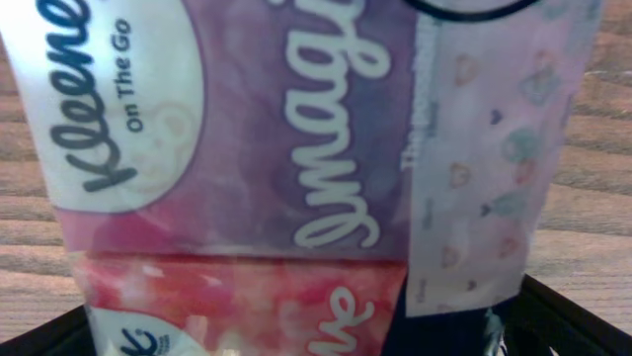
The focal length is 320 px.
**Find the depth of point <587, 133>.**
10.0 cm.

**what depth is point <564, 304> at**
7.4 cm.

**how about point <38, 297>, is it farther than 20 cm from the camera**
Nope.

